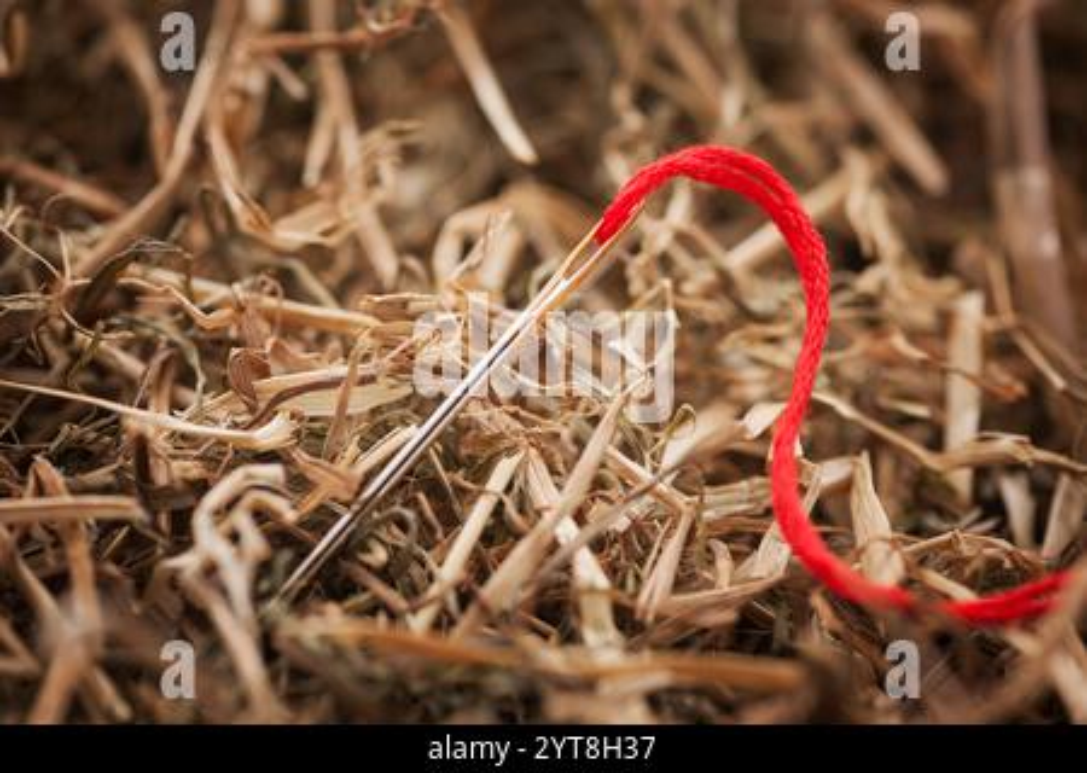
<question>Estimate depth: the red thread.
[a] 31.2 centimetres
[b] 14.4 centimetres
[c] 67.3 centimetres</question>
<answer>b</answer>
